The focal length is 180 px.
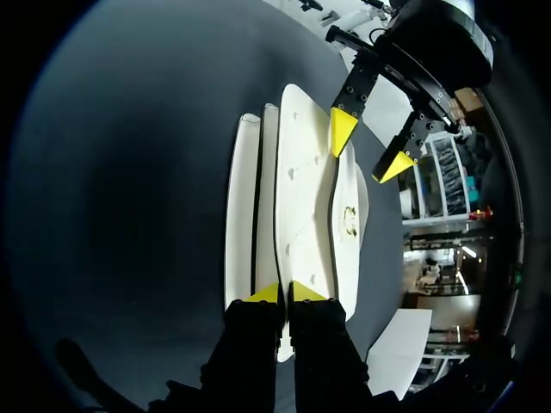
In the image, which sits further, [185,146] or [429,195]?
[429,195]

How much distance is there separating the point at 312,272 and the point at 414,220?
7.940 feet

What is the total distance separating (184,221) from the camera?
117 millimetres

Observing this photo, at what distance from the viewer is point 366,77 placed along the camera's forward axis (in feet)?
0.34

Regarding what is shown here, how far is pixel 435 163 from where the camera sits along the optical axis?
1.78m

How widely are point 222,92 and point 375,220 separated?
365mm

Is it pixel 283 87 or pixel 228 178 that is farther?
pixel 283 87

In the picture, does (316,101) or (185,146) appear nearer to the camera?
(185,146)

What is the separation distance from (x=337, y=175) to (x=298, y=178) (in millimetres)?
48

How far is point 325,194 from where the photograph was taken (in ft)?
0.47

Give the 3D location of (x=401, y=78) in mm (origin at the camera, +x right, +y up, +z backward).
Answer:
(102, 119, -102)

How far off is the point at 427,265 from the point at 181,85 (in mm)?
4431

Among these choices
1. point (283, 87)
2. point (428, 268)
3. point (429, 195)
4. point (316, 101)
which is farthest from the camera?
point (428, 268)

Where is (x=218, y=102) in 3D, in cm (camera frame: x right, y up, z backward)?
(-6.3, 10.5, -14.1)

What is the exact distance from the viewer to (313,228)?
0.426 ft

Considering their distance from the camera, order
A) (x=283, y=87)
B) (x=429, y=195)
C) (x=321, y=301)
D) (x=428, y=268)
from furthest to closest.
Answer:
(x=428, y=268)
(x=429, y=195)
(x=283, y=87)
(x=321, y=301)

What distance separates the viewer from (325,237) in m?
0.14

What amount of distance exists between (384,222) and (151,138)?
0.47m

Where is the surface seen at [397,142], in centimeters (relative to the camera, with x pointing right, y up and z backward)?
(10.4, 6.6, -13.6)

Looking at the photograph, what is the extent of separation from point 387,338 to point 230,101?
597 mm

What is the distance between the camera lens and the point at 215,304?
0.407 feet

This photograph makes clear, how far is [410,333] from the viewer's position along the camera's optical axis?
34.1 cm

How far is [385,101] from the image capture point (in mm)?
351
